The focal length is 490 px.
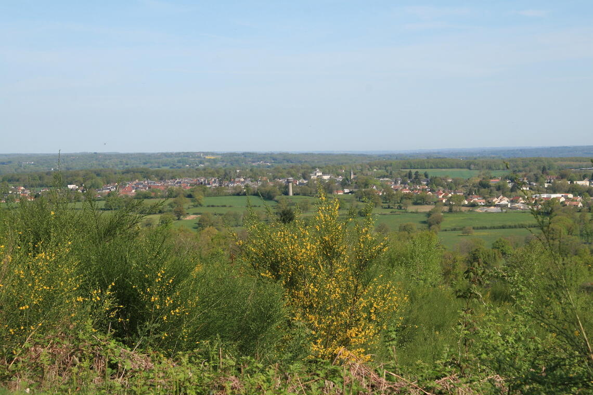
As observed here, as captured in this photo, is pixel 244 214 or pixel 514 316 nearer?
pixel 514 316

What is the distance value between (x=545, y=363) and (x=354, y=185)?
20329mm

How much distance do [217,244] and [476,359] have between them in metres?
33.0

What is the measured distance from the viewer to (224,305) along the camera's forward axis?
10.1 m

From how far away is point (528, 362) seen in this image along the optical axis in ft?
19.0

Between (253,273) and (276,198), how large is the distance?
32192mm

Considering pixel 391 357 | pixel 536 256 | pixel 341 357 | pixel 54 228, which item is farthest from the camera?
pixel 536 256

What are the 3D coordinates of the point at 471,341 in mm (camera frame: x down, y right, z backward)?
(2602, 3167, -8914)

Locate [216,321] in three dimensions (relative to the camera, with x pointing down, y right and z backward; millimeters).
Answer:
(2436, -1571, -9633)

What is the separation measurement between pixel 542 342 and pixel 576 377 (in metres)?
2.79

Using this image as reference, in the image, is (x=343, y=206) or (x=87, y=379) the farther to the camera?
(x=343, y=206)

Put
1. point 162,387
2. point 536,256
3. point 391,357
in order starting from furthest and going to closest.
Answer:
point 536,256, point 391,357, point 162,387

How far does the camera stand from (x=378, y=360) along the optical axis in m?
13.5

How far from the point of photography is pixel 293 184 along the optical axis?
2712 inches

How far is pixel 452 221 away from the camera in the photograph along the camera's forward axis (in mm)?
69438

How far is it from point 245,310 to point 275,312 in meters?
0.65

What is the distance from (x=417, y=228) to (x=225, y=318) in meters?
51.6

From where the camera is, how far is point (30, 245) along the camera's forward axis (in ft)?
32.9

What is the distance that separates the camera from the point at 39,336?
7480mm

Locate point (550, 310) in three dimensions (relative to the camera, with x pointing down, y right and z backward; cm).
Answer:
(109, 246, -478)

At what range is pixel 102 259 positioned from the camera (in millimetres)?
9883

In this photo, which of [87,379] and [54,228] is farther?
[54,228]

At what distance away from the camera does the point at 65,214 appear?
1181cm
